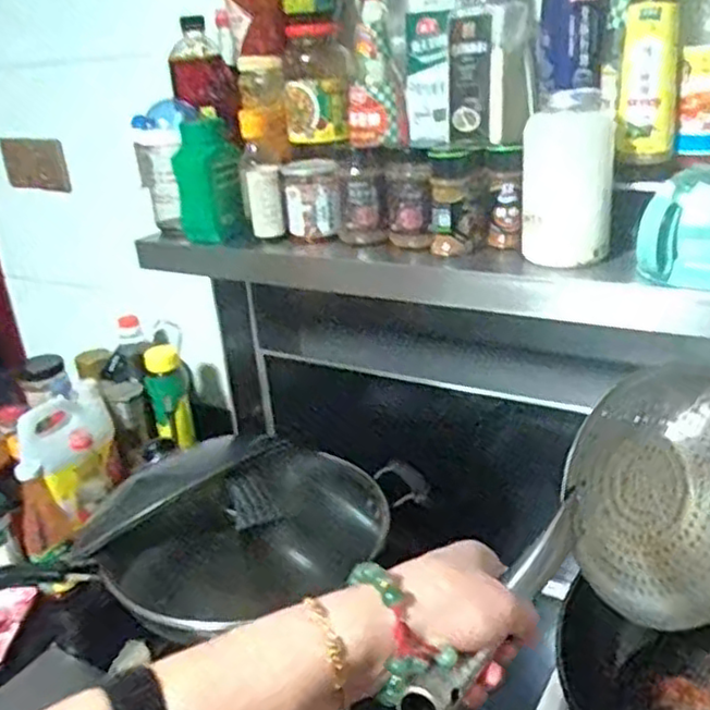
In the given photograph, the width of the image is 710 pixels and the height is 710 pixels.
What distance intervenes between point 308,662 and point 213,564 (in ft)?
2.04

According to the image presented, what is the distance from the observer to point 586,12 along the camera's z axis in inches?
28.59

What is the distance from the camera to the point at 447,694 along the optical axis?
1.173 ft

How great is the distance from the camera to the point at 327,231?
846mm

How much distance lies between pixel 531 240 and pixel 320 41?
0.37m

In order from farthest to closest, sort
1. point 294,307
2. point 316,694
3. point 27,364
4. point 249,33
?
point 27,364
point 294,307
point 249,33
point 316,694

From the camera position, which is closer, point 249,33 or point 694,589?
point 694,589

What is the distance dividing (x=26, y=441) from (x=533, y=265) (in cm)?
71.9

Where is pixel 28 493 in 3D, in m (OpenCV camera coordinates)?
(-0.414, 0.176, 0.950)

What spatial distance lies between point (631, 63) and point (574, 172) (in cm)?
11.7

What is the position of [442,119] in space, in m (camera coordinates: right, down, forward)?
(0.098, -0.264, 0.837)

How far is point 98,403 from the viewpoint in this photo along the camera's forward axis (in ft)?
3.75

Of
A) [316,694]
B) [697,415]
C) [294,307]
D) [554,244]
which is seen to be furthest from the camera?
[294,307]

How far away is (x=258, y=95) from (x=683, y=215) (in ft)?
1.77

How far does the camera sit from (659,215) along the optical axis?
23.91 inches

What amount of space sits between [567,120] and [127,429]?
83.1cm

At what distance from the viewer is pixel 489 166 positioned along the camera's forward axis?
0.73m

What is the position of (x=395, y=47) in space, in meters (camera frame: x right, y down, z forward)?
(0.047, -0.351, 0.853)

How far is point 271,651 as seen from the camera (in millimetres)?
346

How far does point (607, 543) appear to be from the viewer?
0.62 metres

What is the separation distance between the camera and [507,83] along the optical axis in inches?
30.28

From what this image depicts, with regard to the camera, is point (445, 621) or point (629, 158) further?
point (629, 158)
